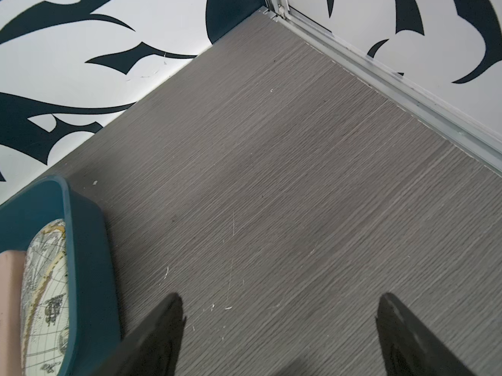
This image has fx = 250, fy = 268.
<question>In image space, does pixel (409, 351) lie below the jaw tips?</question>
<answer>yes</answer>
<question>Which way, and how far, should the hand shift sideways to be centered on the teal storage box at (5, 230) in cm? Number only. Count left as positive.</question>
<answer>36.6</answer>
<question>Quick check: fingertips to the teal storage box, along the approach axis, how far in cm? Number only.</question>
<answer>19.3</answer>
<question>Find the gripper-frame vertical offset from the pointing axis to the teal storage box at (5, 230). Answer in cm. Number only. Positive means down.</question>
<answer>13.8</answer>
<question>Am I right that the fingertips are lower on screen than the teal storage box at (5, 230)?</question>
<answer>yes</answer>
